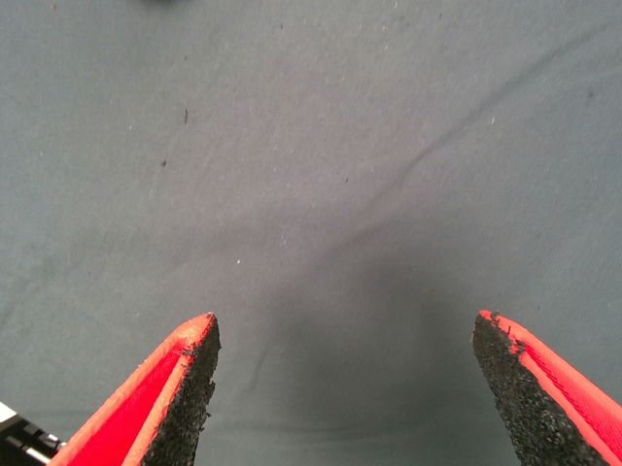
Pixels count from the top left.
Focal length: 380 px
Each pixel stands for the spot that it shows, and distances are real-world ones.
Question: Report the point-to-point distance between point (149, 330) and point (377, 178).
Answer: As the crow flies, point (149, 330) to point (377, 178) is 126 millimetres.

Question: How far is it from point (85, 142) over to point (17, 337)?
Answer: Measured in 3D, the distance from point (85, 142) to point (17, 337) is 101 millimetres.

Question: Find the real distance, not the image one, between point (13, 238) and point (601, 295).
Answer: The Euclidean distance from point (13, 238) to point (601, 295) measures 264 millimetres.

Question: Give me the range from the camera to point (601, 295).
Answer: From the lens, point (601, 295) is about 156 millimetres away.

